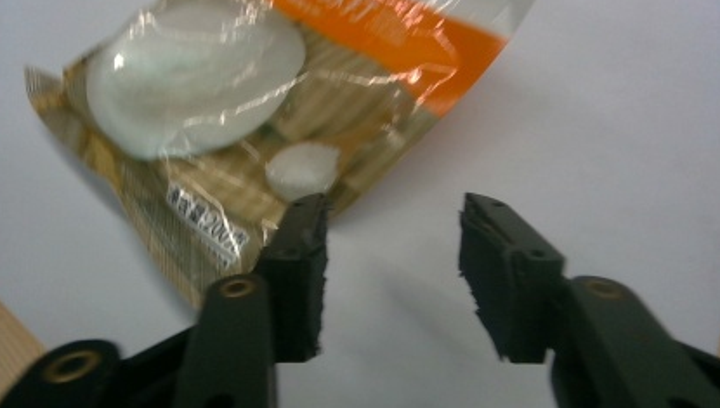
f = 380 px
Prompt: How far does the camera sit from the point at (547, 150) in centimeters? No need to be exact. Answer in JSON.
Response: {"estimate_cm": 18}

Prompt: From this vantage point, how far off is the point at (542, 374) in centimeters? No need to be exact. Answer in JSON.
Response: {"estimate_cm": 14}

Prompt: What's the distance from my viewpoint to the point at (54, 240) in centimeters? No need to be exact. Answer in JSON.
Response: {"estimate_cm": 16}

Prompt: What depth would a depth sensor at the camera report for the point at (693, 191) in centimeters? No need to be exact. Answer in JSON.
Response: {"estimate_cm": 17}

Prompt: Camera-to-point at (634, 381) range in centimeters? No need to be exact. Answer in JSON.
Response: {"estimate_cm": 5}

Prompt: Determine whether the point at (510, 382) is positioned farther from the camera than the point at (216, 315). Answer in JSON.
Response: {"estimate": true}

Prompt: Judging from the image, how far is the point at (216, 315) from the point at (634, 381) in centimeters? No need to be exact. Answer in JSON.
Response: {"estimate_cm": 6}

